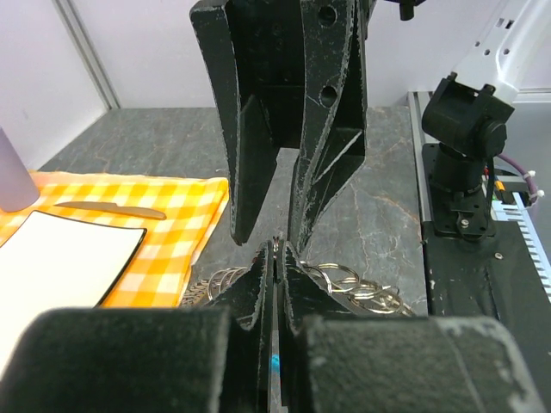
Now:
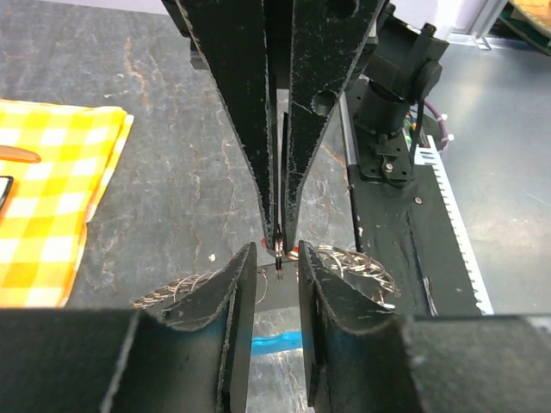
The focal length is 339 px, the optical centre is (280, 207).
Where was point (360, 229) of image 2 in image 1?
[432, 282]
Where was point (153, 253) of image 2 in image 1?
hidden
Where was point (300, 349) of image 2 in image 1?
hidden
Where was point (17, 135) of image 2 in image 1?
[153, 200]
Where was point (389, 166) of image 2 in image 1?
[465, 222]
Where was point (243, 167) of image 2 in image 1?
[321, 224]
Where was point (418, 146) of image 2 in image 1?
[501, 203]
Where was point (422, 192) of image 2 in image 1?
[503, 247]
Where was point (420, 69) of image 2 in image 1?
[481, 126]
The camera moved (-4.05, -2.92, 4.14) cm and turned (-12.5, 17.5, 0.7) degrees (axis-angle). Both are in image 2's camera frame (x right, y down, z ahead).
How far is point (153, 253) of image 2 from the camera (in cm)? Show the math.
In image 1: hidden, so can't triangulate
Depth ≈ 33.3 cm
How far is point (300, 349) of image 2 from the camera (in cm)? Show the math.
In image 1: hidden, so can't triangulate
Depth ≈ 29.6 cm
